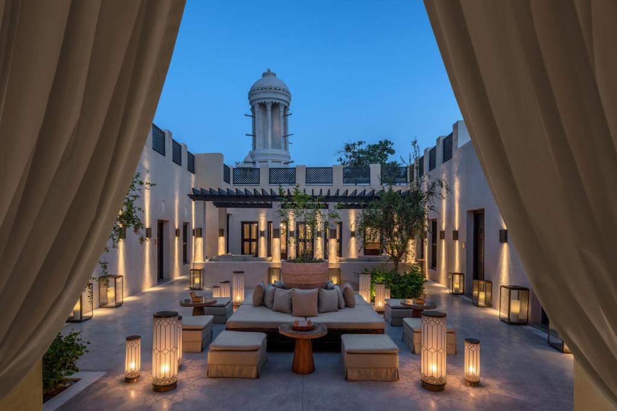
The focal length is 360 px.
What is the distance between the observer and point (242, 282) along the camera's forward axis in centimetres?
880

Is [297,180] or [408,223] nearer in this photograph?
[408,223]

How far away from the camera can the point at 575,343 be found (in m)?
1.35

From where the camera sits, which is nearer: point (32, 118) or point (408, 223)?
point (32, 118)

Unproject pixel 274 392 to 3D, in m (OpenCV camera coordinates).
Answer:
(-0.40, 2.22, 4.31)

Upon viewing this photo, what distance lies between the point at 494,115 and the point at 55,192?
1685mm

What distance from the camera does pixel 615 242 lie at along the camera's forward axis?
1.26 metres

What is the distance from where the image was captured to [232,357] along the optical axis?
15.5 feet

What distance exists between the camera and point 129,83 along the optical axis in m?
1.47

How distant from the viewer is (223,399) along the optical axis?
411cm

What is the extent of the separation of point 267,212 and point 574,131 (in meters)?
16.3

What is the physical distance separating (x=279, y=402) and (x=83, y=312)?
17.8 feet

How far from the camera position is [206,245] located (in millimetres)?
16500

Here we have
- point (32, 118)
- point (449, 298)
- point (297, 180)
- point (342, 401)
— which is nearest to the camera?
point (32, 118)

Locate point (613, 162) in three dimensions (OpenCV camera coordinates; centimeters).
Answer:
(105, -15, 125)

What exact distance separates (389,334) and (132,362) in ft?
13.8

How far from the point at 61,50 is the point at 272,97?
1988cm

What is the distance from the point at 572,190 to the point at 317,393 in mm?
3829

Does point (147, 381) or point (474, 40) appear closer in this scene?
point (474, 40)

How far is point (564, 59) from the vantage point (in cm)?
128

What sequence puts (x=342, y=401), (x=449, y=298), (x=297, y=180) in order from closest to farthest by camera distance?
(x=342, y=401) < (x=449, y=298) < (x=297, y=180)

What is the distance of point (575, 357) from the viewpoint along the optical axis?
1.40 metres

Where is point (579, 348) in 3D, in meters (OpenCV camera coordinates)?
(1.01, 0.53, 1.35)
